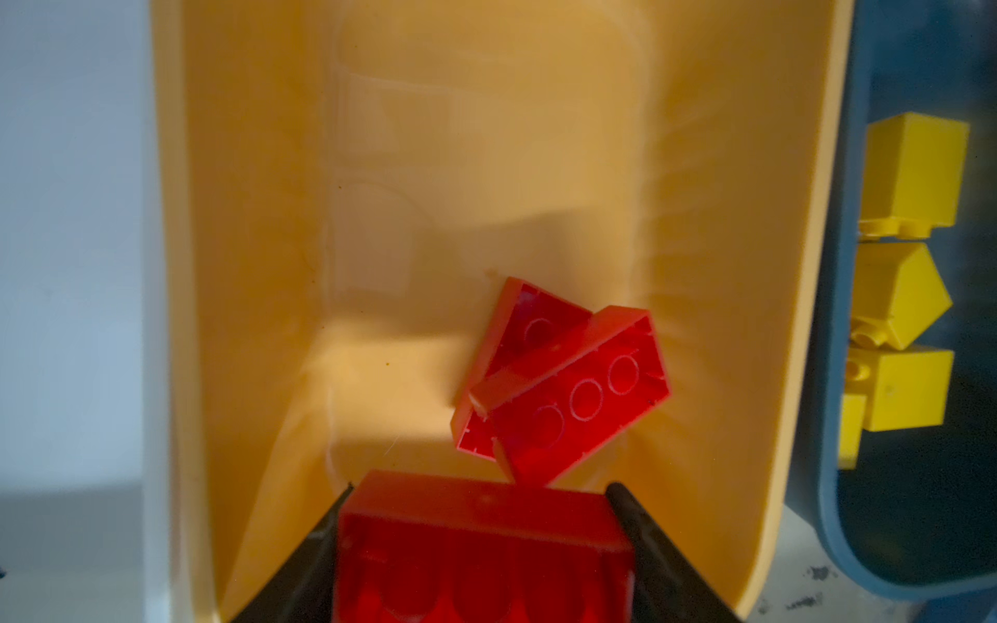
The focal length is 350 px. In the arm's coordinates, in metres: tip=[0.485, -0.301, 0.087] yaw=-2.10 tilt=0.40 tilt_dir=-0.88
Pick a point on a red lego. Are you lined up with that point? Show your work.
Red lego: at (455, 550)
Where the gripper would land: (462, 439)
Offset right in the picture ≈ -0.008 m
Offset up in the picture ≈ 0.013 m, after correcting for the viewing angle (in raw pixels, the point is below the landing spot)
Picture right, in the arm's axes = (cos(yaw), sin(yaw)) = (cos(-2.10), sin(-2.10)) = (-0.505, -0.863)
Picture up, in the arm's axes = (-sin(yaw), cos(yaw)) = (0.863, -0.505)
Move = offset right × picture right + offset up × picture up = -0.008 × (-0.505, -0.863) + 0.013 × (0.863, -0.505) = (0.015, 0.000) m
Goal = tip + move = (0.485, -0.301) + (0.015, 0.000) = (0.500, -0.301) m
Distance to move = √(0.015² + 0.000²) = 0.015 m
Lined up (within 0.02 m)? 0.015 < 0.02, so yes
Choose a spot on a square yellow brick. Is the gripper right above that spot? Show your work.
Square yellow brick: at (874, 370)
Where the gripper would land: (462, 439)
Offset right in the picture ≈ 0.174 m
Offset up in the picture ≈ 0.018 m
Picture right, in the arm's axes = (cos(yaw), sin(yaw)) = (cos(-2.10), sin(-2.10)) = (-0.505, -0.863)
Picture up, in the arm's axes = (-sin(yaw), cos(yaw)) = (0.863, -0.505)
Move = offset right × picture right + offset up × picture up = 0.174 × (-0.505, -0.863) + 0.018 × (0.863, -0.505) = (-0.072, -0.159) m
Goal = tip + move = (0.485, -0.301) + (-0.072, -0.159) = (0.413, -0.460) m
Distance to move = √((-0.072)² + (-0.159)²) = 0.175 m
Lined up (within 0.02 m)? 0.175 ≥ 0.02, so no
